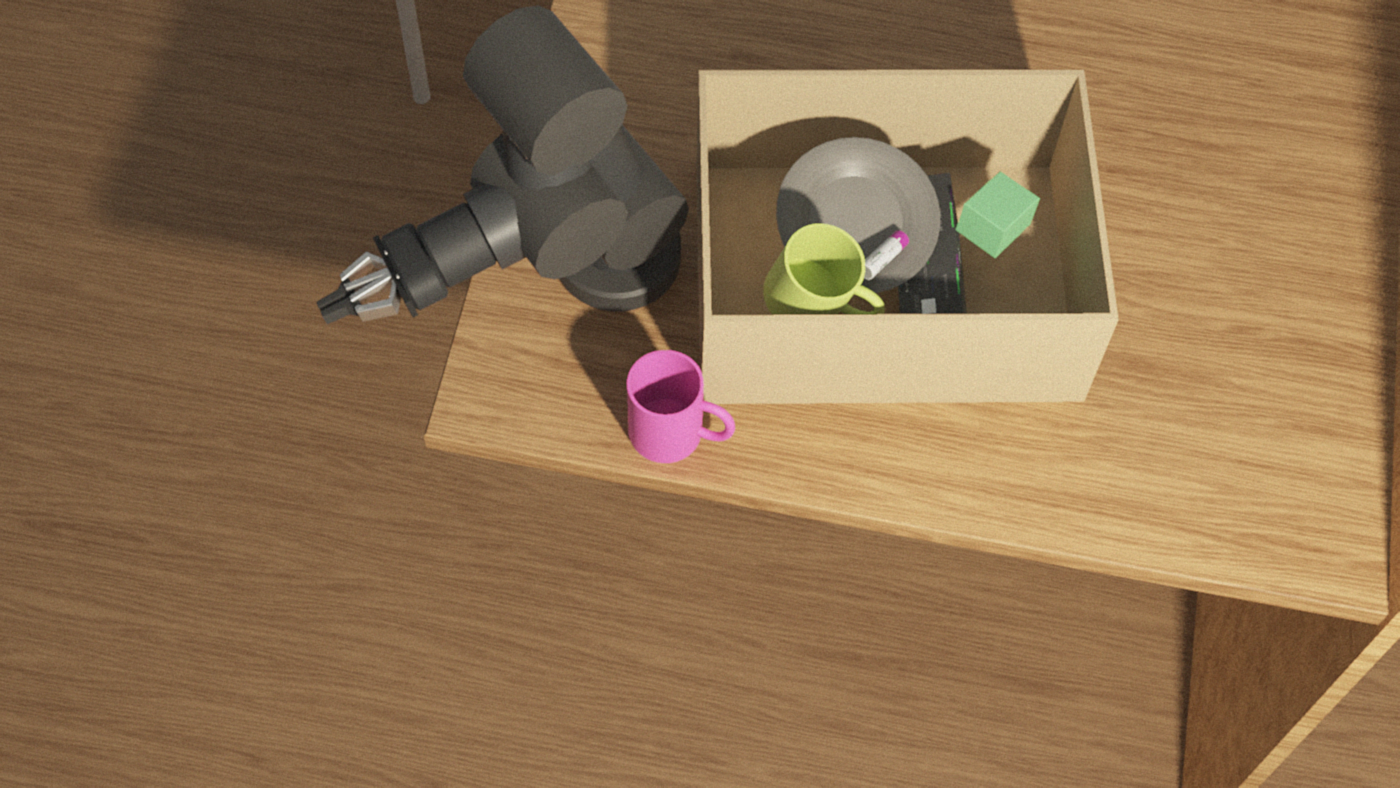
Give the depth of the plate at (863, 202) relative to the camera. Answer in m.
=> 2.00
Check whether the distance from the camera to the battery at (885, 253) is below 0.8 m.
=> No
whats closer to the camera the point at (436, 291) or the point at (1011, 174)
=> point at (436, 291)
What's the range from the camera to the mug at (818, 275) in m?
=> 1.96
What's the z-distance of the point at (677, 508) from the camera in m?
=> 2.92
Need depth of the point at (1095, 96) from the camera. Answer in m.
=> 2.21
